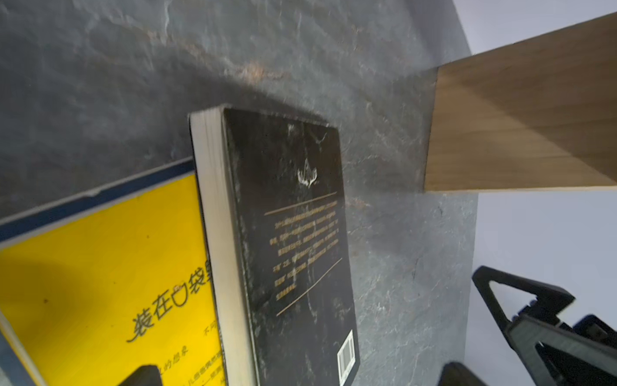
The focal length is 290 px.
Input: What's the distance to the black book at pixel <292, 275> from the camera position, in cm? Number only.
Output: 17.6
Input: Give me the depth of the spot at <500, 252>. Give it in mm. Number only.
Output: 702
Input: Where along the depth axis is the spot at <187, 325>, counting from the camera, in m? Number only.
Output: 0.139
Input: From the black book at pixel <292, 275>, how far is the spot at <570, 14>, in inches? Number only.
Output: 29.5
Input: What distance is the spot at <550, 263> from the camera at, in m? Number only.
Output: 0.654
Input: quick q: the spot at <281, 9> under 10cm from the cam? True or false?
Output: False.
